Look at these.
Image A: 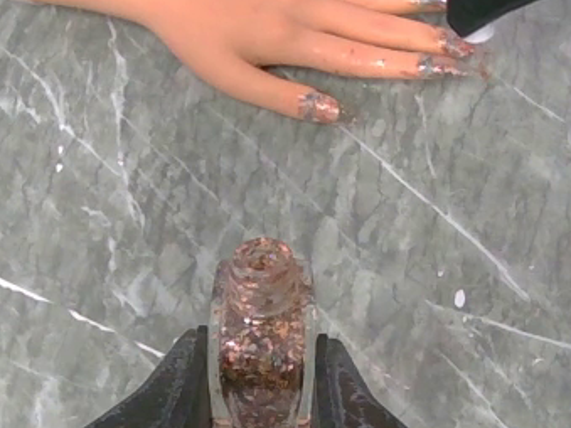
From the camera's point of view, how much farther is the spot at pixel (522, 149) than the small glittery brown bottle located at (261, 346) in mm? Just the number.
238
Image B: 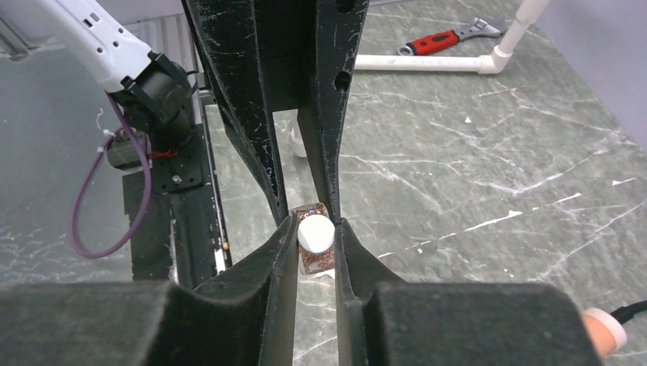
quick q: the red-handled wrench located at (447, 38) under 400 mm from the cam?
No.
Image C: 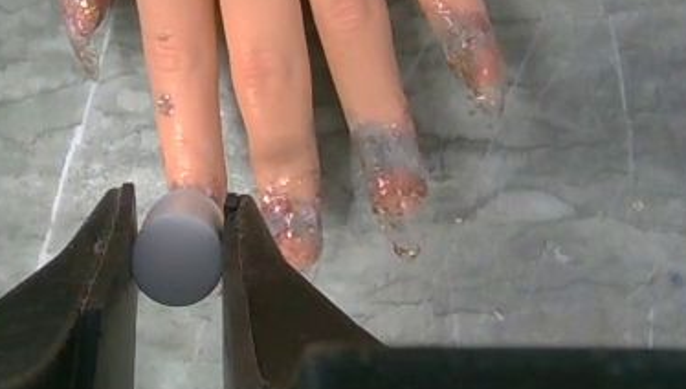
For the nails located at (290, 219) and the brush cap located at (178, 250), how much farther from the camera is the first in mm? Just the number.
57
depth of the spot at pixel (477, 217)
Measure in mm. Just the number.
199
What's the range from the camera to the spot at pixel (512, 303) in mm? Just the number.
205
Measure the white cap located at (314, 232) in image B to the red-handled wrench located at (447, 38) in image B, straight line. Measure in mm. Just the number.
646
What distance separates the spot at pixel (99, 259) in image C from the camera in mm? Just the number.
103
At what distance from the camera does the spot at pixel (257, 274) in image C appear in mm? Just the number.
101
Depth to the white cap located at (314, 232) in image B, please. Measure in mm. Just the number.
134
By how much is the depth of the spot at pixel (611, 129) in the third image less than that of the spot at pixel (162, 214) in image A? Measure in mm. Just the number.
205
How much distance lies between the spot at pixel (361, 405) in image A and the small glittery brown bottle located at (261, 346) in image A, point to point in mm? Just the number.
34
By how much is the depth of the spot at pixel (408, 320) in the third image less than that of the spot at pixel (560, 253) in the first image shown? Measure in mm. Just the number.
140
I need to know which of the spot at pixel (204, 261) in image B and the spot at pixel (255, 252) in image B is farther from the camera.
spot at pixel (204, 261) in image B
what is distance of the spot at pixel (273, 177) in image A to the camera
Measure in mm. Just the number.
387
